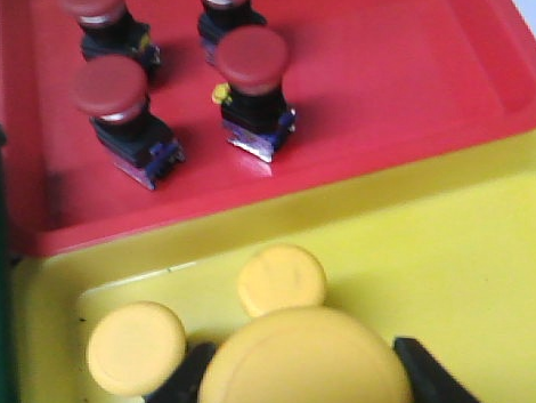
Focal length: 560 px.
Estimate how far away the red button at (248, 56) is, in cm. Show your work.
Real size: about 3.6 cm
Opposite edges: (220, 42), (282, 73)
Size in the image = sqrt((282 - 220)^2 + (73 - 42)^2) = 69 px
Depth = focal length * real size / size in the image = 560 * 3.6 / 69 = 29.2 cm
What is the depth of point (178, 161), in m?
0.340
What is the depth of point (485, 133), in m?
0.317
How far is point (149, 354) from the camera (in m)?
0.220
